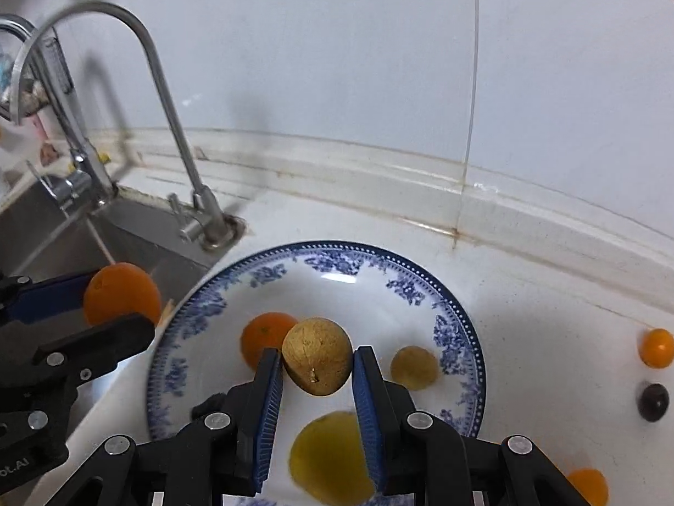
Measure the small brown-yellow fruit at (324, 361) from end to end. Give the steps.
Physical size: about 2.6 cm
Edge pixels: (291, 328), (345, 382)
Apparent size = sqrt((345 - 291)^2 + (382 - 328)^2) = 76 px
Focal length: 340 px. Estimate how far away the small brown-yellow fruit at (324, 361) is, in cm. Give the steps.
Distance = focal length * physical size / apparent size = 340 * 2.6 / 76 = 11.6 cm
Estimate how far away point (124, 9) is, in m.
0.157
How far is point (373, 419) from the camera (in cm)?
8.1
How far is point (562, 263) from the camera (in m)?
0.234
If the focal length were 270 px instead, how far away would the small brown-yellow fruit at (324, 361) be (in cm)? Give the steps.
Distance = focal length * physical size / apparent size = 270 * 2.6 / 76 = 9.2 cm
